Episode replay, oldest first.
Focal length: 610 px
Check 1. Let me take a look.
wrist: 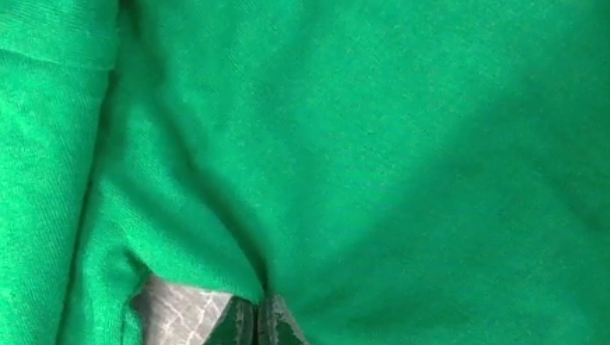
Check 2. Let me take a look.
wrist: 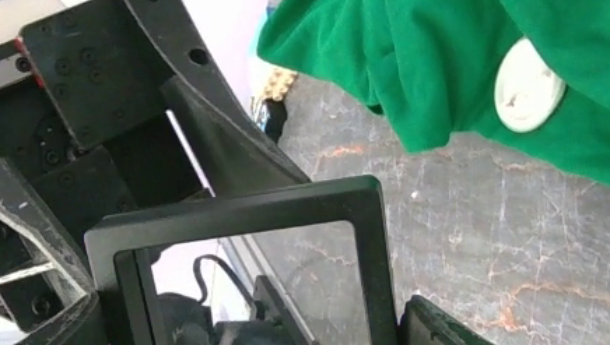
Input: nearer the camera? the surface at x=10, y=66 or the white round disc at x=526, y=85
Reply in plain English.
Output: Between the surface at x=10, y=66 and the white round disc at x=526, y=85, the one that comes first in depth is the surface at x=10, y=66.
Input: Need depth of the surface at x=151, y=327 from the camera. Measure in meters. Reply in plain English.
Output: The surface at x=151, y=327 has a depth from the camera of 0.139 meters.
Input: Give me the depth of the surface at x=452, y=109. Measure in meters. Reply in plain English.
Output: The surface at x=452, y=109 sits 0.303 meters from the camera.
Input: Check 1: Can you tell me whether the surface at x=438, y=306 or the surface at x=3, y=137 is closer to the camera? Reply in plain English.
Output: Weighing the surface at x=438, y=306 against the surface at x=3, y=137 for camera distance, the nearer is the surface at x=3, y=137.
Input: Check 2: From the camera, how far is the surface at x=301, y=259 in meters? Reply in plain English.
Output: Relative to the camera, the surface at x=301, y=259 sits at a depth of 0.149 meters.
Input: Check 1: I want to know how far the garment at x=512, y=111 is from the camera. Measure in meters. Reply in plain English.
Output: From the lens, the garment at x=512, y=111 is about 0.146 meters away.
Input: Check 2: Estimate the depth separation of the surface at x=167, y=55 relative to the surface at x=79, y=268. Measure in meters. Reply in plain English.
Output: How much farther the surface at x=167, y=55 is than the surface at x=79, y=268 from the camera: 0.062 meters.
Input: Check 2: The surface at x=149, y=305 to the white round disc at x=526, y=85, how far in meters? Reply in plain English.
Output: The distance of the surface at x=149, y=305 from the white round disc at x=526, y=85 is about 0.204 meters.
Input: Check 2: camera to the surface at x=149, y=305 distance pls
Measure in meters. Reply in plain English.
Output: The photo places the surface at x=149, y=305 at a depth of 0.139 meters.
